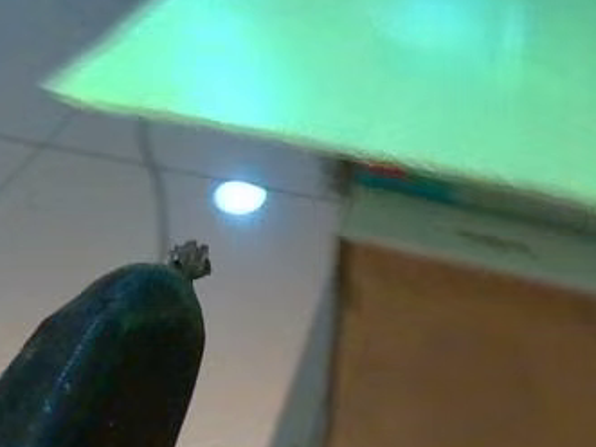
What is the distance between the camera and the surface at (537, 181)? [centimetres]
22.5 cm
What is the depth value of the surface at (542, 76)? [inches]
11.3 in
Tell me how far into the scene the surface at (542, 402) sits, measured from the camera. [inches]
15.7 in
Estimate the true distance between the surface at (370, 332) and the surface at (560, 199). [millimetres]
206 mm
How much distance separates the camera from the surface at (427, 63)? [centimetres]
28.7 cm
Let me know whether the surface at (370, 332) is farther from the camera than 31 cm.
yes
